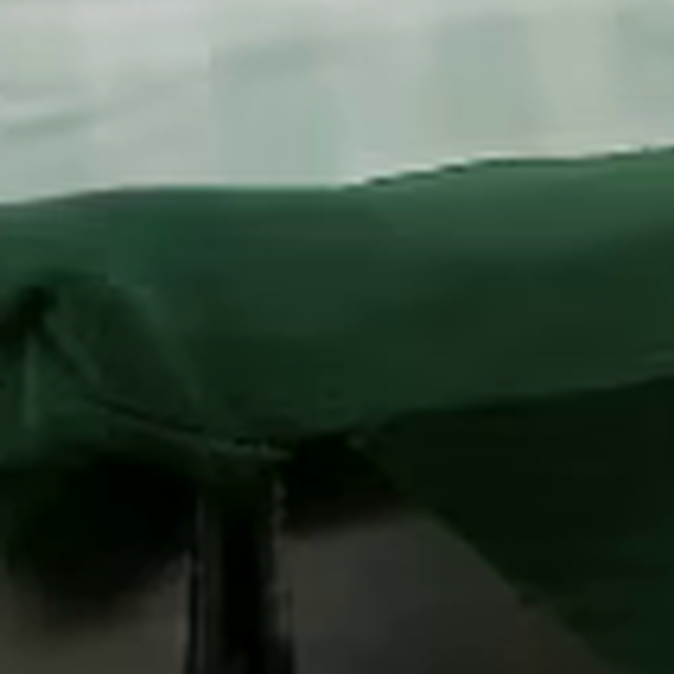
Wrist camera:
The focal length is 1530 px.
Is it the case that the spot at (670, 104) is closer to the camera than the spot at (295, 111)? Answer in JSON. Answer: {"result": false}
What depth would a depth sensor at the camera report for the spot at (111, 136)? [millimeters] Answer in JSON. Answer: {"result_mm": 365}
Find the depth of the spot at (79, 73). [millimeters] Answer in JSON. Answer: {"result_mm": 361}
